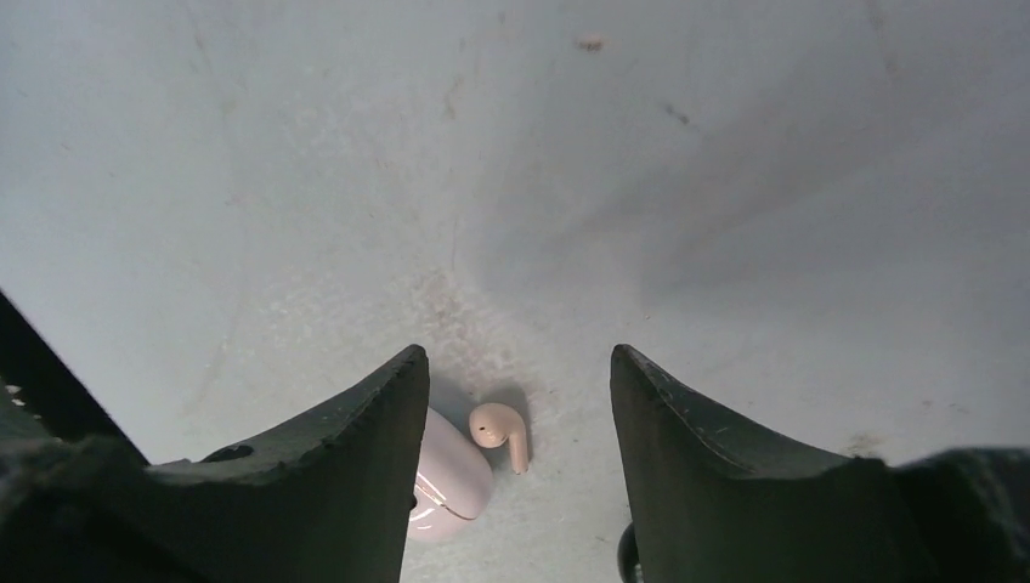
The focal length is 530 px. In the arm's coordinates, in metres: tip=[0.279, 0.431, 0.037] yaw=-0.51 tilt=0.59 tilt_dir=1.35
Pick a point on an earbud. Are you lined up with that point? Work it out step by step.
Earbud: pixel (494, 419)
Where the gripper would land: (532, 321)
Error right in the picture ≈ -0.013 m
Error up in the picture ≈ -0.036 m
Picture right, in the arm's axes = (cos(yaw), sin(yaw)) = (cos(-0.51), sin(-0.51)) = (0.873, -0.488)
Picture up, in the arm's axes = (-sin(yaw), cos(yaw)) = (0.488, 0.873)
Move = error right * picture right + error up * picture up = -0.013 * (0.873, -0.488) + (-0.036) * (0.488, 0.873) = (-0.029, -0.025) m
Goal = tip + move = (0.279, 0.431) + (-0.029, -0.025) = (0.250, 0.406) m
Length of the move = sqrt((-0.029)^2 + (-0.025)^2) = 0.038 m
Lined up (within 0.02 m)? 0.038 >= 0.02, so no
